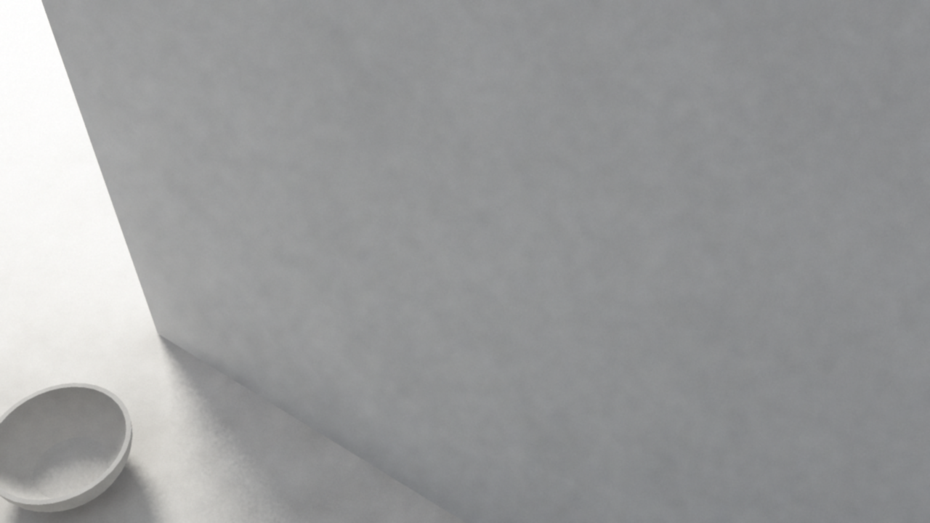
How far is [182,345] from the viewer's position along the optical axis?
72.8 centimetres

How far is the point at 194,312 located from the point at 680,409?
348mm

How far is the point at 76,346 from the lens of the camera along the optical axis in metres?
0.735

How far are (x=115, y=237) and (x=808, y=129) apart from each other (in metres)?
0.600

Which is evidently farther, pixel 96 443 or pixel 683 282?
pixel 96 443

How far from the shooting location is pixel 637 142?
1.213 feet

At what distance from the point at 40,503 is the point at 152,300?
0.150 m

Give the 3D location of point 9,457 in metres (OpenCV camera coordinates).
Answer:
(-0.271, 0.117, 0.657)

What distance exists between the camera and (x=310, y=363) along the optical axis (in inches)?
24.71

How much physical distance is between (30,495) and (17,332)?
0.142m

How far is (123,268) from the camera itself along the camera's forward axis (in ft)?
2.573

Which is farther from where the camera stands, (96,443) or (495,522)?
(96,443)

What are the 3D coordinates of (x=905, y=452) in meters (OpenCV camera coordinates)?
(0.154, 0.067, 0.385)

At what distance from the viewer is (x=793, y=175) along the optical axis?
13.36 inches

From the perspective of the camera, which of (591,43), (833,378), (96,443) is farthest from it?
(96,443)

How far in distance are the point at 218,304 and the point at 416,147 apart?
25.5 centimetres

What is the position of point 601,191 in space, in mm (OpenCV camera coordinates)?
(49, -25, 395)

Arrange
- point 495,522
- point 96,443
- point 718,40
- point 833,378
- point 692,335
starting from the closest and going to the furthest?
point 718,40 < point 833,378 < point 692,335 < point 495,522 < point 96,443

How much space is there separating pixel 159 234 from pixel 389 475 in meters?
0.196

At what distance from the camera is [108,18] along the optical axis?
0.526m

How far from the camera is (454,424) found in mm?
570

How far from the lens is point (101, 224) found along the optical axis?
2.678ft
